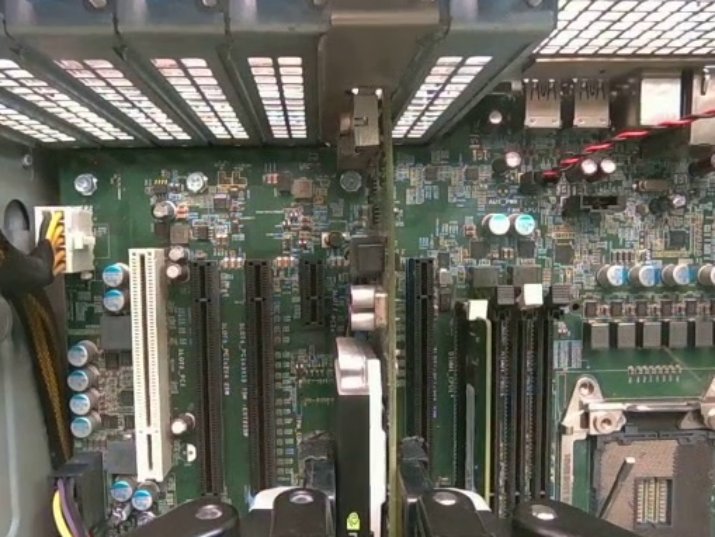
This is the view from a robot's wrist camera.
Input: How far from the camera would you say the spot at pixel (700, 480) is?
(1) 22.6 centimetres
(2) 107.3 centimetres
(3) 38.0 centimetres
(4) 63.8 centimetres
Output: 1
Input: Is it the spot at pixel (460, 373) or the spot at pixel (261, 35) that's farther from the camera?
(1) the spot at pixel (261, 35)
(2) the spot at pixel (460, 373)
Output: 2
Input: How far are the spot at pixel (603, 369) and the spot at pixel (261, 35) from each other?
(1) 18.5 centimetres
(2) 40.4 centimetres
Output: 1
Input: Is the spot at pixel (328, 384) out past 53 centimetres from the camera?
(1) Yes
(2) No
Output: 2
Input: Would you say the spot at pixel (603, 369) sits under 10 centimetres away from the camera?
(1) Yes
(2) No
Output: 2
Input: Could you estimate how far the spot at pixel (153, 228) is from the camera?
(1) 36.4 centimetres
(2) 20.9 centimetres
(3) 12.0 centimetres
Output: 2
